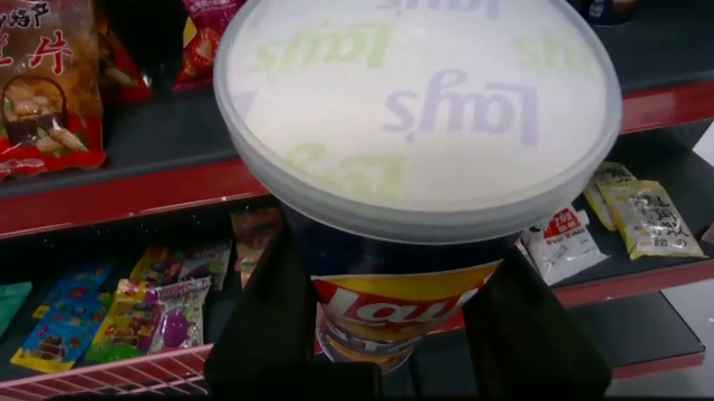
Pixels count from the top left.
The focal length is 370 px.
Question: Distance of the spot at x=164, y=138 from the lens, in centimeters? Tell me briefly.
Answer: The camera is separated from the spot at x=164, y=138 by 38.9 centimeters.

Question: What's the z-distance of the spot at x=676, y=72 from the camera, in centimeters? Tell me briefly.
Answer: The spot at x=676, y=72 lies at roughly 35.9 centimeters from the camera.

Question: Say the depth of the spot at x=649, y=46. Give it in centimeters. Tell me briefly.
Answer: The distance between the lens and the spot at x=649, y=46 is 41.1 centimeters.

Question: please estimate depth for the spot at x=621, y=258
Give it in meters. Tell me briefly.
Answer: Relative to the camera, the spot at x=621, y=258 sits at a depth of 0.698 meters.

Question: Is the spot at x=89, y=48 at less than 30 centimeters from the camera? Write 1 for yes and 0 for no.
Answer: 0

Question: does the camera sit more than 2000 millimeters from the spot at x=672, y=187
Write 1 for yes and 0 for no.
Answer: 0

